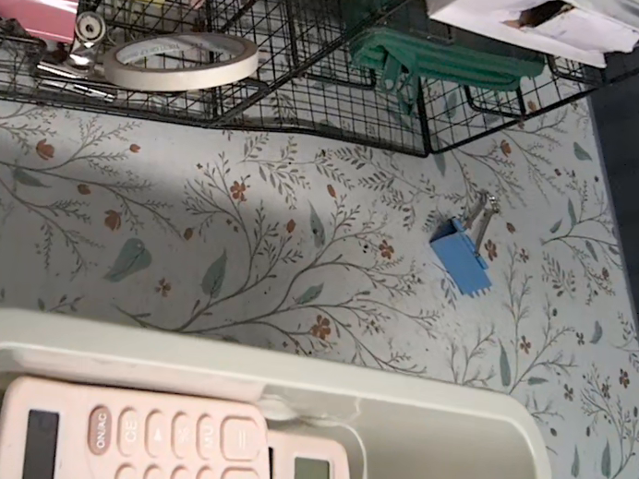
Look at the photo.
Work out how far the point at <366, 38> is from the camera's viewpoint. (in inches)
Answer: Roughly 14.0 inches
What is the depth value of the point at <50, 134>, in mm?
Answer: Roughly 335 millimeters
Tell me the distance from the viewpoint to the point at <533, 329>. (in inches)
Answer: Roughly 23.7 inches
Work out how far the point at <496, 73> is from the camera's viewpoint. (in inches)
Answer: Roughly 18.2 inches
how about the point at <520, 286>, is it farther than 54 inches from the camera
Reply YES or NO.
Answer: NO
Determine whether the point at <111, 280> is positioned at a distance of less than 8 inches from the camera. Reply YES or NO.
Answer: NO
